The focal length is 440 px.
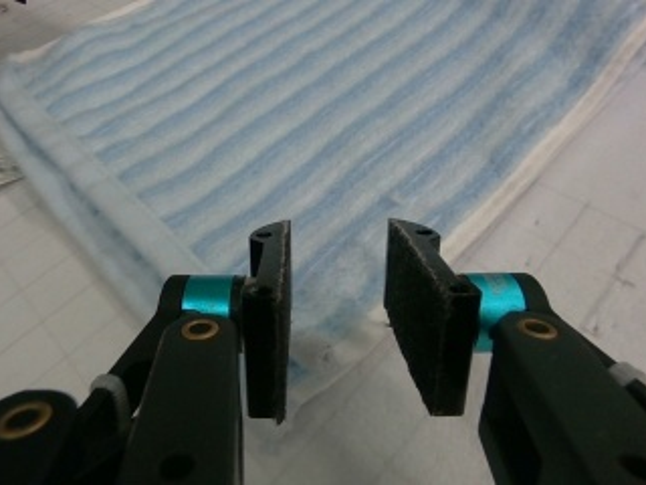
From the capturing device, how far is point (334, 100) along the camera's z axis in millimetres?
214

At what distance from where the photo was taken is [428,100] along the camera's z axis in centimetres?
20.9

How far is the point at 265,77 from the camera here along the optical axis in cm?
22.9

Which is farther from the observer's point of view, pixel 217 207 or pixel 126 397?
pixel 217 207

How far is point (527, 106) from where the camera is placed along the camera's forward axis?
202 mm

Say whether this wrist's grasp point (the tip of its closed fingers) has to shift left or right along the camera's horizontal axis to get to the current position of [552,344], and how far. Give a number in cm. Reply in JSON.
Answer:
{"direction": "right", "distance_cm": 3.2}

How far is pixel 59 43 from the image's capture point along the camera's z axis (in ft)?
0.87

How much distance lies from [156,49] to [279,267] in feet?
0.75

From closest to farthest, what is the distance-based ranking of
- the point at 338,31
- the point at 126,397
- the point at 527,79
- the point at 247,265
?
the point at 126,397 → the point at 247,265 → the point at 527,79 → the point at 338,31

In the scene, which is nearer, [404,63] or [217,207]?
[217,207]

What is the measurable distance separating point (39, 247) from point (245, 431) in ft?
0.38

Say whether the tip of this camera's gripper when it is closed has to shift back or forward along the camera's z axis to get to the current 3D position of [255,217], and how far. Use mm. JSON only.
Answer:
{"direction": "forward", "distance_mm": 59}

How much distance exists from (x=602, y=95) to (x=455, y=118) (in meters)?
0.07

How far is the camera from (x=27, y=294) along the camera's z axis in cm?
15.6

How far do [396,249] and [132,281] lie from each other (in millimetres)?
105

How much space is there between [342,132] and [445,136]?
0.147ft

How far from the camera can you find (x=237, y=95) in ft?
0.72

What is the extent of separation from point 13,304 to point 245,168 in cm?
10.3

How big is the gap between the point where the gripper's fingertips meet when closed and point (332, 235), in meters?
0.05

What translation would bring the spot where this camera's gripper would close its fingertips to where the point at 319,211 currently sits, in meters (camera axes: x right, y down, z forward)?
(-0.003, -0.019, 0.059)

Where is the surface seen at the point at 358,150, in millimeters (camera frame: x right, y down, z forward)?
(15, -40, 192)

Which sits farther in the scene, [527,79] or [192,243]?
[527,79]

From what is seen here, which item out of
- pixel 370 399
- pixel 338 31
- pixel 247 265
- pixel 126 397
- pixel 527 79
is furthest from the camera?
pixel 338 31

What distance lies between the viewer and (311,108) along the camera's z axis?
0.21m

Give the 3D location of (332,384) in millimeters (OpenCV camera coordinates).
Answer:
(2, 42, 131)

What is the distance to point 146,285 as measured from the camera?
155 mm

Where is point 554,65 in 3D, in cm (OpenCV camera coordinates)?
(11.2, -8.6, 21.9)
